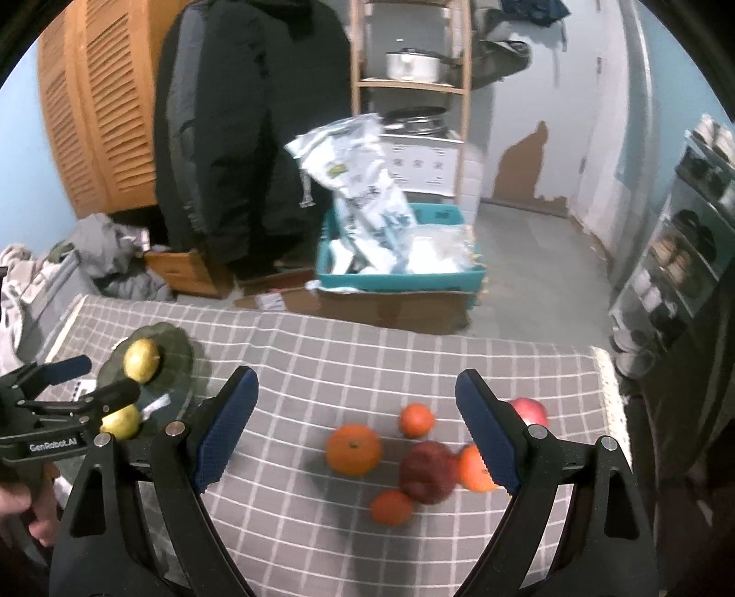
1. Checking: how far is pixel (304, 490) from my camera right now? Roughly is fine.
11 inches
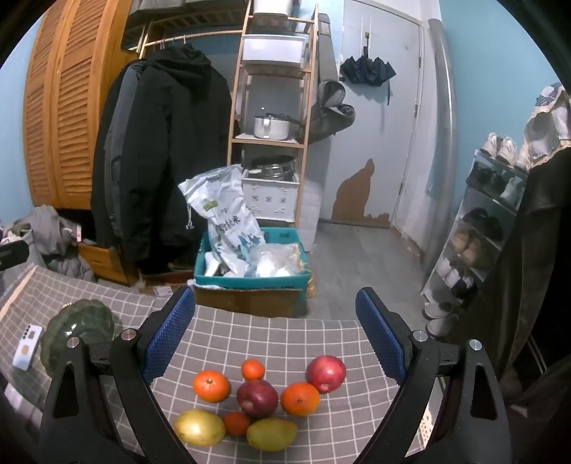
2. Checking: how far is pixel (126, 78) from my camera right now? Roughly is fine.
19 inches
